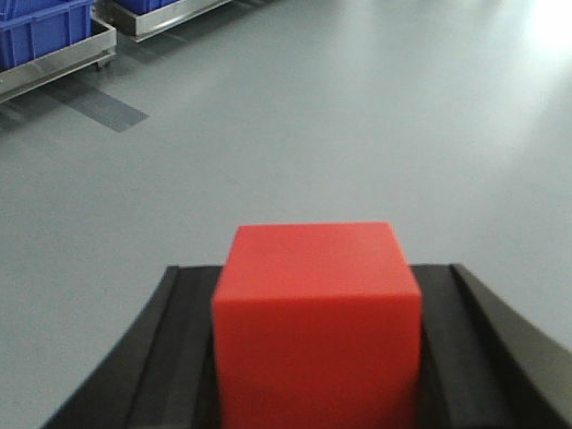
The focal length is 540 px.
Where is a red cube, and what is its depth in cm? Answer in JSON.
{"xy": [318, 301], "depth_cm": 8.9}
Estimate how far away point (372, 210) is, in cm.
159.2
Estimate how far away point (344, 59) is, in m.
2.375
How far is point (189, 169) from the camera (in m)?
1.679
